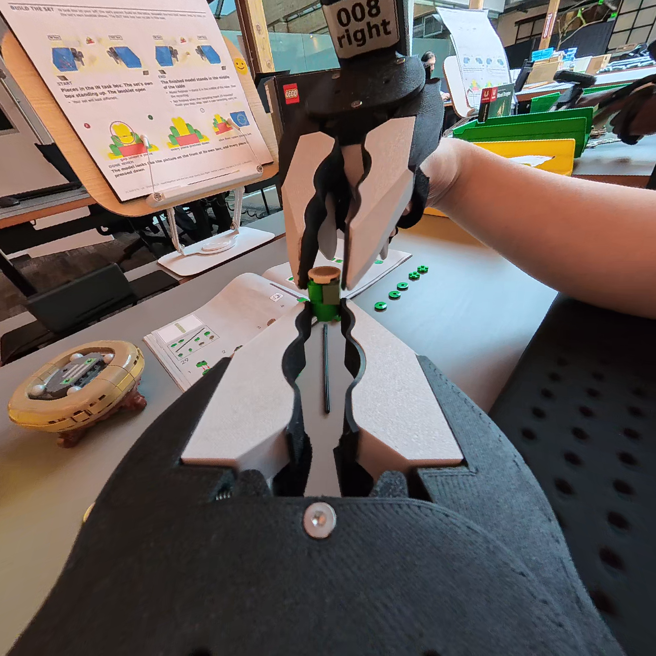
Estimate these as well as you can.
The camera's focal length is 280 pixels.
The 3D distance between point (55,160) and point (310,161) comes to 3061 mm.
From the viewpoint of this photo, point (328,262) is 474 mm away.
Point (258,357) appears at a camera distance of 95 mm.
The camera is separated from point (486,235) by 271 mm.
Measured from the camera, point (38,252) sits behind point (310,161) by 3120 mm.
Looking through the camera, point (172,46) is about 433 mm away.
Point (55,160) sits 2091 mm from the camera.
